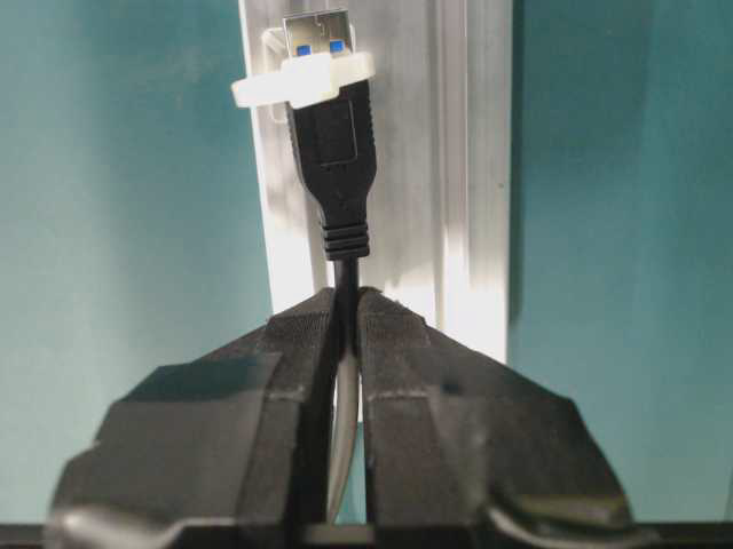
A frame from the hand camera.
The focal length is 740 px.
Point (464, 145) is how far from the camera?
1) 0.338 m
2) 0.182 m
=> 2
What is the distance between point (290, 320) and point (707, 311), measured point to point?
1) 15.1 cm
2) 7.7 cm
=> 1
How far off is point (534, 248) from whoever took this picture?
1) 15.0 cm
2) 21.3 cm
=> 2
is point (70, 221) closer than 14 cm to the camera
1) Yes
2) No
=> 2
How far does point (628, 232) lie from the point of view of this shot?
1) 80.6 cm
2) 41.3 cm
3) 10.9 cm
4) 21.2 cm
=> 4
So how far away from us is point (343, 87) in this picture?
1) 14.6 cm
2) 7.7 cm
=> 1
